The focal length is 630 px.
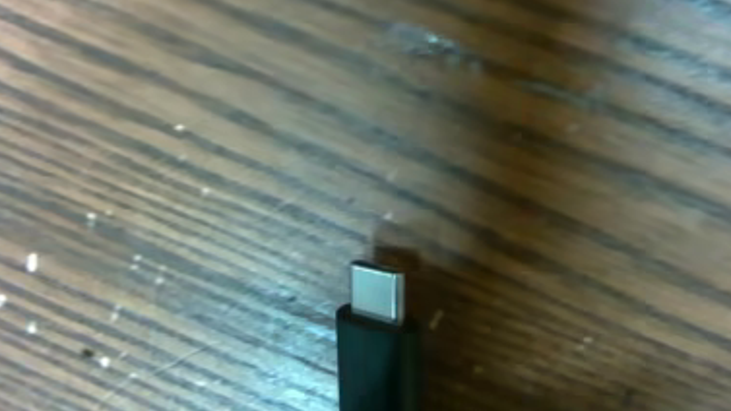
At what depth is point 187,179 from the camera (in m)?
0.092

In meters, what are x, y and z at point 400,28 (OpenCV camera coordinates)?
(0.004, -0.022, 0.080)

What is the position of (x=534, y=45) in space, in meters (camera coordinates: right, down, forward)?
(0.021, -0.019, 0.077)

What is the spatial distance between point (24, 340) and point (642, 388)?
3.93 inches

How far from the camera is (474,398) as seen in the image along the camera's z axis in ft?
0.301

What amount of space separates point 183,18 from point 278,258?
0.035 m

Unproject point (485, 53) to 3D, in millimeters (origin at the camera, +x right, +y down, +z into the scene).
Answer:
(15, -19, 79)

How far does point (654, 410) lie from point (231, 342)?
6.4 cm

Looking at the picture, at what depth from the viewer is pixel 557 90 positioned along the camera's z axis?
0.078 m

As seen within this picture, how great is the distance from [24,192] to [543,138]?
0.256 ft

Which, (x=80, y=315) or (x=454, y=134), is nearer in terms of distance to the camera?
(x=454, y=134)

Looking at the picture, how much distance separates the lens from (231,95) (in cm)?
8.7

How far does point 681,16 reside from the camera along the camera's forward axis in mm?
73

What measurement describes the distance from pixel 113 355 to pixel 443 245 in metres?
0.059

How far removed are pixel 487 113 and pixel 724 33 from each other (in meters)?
0.029

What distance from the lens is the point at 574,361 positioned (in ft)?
0.285

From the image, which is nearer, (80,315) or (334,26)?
(334,26)

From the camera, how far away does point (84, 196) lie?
97 mm

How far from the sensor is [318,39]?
0.271ft

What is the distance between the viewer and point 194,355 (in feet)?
0.331
